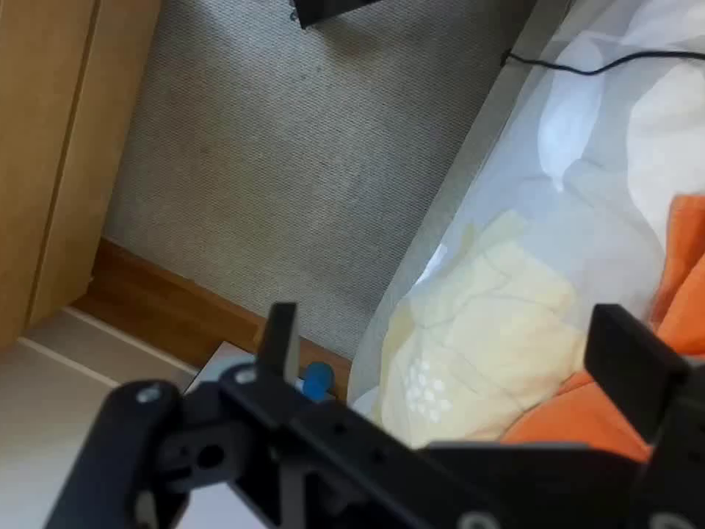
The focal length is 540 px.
point <210, 482> vs point <148, 253> nearer	point <210, 482>
point <168, 450> camera depth	10 cm
depth to point <333, 58>	117 cm
deeper object, point <333, 110> vs point <177, 336>	point <177, 336>
point <189, 179> range from camera	132 cm
